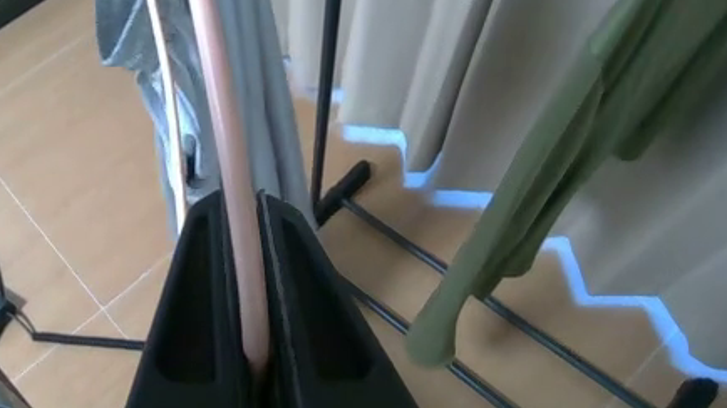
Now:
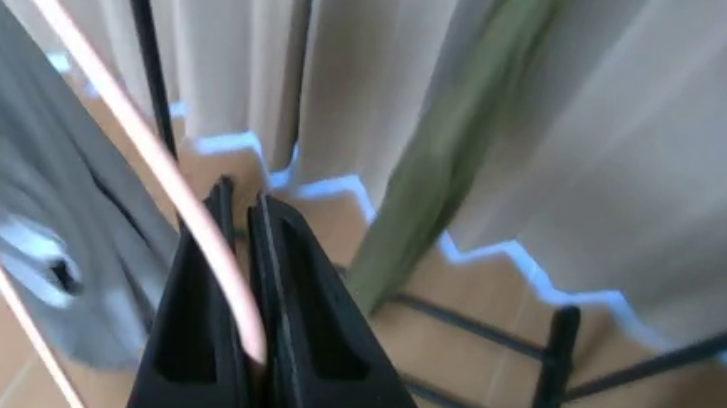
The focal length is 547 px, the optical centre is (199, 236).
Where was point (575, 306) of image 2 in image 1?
[713, 381]
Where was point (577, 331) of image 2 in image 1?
[708, 406]
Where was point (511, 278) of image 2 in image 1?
[644, 334]
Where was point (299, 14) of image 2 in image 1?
[480, 1]
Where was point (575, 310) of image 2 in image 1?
[712, 384]
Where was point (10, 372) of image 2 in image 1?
[127, 279]
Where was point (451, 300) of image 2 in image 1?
[566, 334]
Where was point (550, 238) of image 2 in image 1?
[700, 297]
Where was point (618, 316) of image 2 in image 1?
out of view
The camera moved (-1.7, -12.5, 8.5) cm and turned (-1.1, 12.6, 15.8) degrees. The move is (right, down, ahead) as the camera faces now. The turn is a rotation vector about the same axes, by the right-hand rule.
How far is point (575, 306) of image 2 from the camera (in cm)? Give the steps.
Same point in image 1: (713, 381)
Lens distortion: too large to triangulate
Depth ≈ 101.7 cm
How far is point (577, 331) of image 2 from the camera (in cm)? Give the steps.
Same point in image 1: (708, 406)
Lens distortion: too large to triangulate
Depth ≈ 100.3 cm
